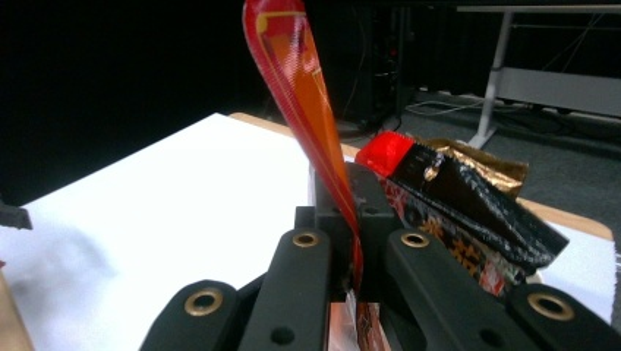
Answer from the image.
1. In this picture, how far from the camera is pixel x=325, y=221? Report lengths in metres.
It's roughly 0.079 m from the lens.
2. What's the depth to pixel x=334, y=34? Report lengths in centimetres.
Around 153.0 cm.
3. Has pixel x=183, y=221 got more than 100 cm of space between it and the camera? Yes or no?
No.
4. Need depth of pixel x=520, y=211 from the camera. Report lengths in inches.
That's 6.3 in.
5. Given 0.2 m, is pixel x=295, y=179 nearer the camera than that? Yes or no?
No.
